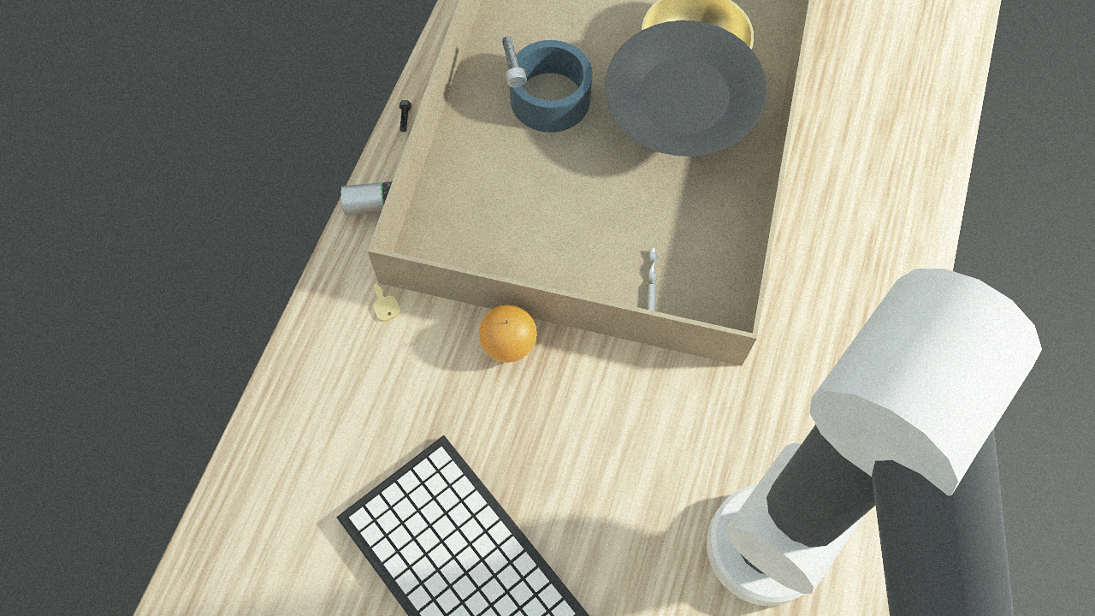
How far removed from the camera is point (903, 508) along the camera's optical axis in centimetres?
50.3

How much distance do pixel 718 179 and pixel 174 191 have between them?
1.208 meters

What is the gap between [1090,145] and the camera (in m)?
1.922

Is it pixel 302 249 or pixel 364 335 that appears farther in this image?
pixel 302 249

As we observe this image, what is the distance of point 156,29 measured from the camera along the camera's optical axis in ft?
6.638

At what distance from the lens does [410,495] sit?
921mm

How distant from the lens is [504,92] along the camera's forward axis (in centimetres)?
113.5

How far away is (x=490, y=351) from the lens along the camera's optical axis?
37.92 inches

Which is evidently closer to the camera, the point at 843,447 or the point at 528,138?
the point at 843,447

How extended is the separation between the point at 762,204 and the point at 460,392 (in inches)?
15.84

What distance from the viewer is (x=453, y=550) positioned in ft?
2.952

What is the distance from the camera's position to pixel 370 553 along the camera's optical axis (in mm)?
901

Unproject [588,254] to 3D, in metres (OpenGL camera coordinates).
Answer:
(0.045, 0.059, -1.047)

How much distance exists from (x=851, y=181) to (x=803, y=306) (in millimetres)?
174

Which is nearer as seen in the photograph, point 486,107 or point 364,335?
point 364,335

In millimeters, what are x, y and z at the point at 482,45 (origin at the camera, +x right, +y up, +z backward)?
(-80, 322, -1164)

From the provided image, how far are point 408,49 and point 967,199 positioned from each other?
1.178 meters
